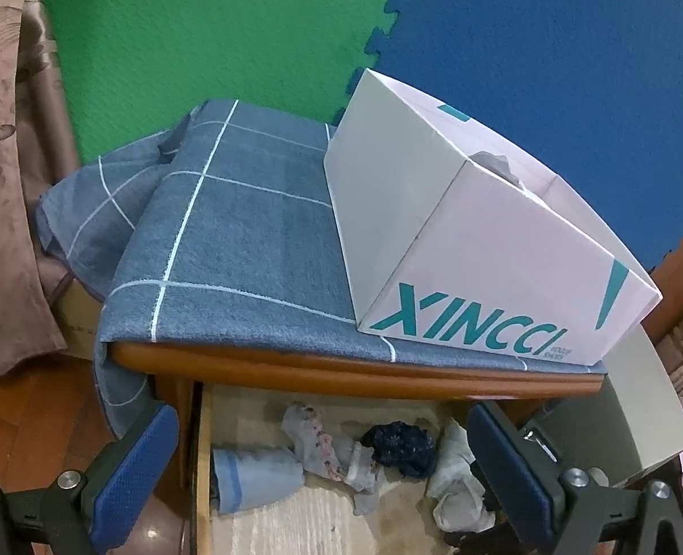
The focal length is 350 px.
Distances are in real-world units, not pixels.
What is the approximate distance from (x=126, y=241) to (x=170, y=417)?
38.9 cm

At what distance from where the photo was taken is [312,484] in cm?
33.0

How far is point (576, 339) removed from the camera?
247 millimetres

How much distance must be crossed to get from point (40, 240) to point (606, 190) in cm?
106.4

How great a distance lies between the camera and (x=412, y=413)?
449 millimetres

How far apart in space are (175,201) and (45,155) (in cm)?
45.5

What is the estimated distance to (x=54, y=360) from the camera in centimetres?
49.9

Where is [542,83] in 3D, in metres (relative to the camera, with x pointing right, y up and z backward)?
(0.344, 0.335, -0.459)

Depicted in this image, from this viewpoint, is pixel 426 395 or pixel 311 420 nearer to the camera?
pixel 426 395

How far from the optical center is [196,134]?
0.315m

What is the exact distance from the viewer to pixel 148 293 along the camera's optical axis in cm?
15.9

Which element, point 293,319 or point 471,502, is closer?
point 293,319

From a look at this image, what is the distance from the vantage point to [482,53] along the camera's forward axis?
0.439 metres

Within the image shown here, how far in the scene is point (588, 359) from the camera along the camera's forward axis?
0.920 ft

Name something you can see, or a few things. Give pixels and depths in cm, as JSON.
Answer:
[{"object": "cloth-covered nightstand", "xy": [234, 235], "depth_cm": 21.9}]

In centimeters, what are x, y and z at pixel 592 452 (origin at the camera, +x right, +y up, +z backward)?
(36.9, -24.2, -36.4)

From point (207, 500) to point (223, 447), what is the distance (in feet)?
0.324

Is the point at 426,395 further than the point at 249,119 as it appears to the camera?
No
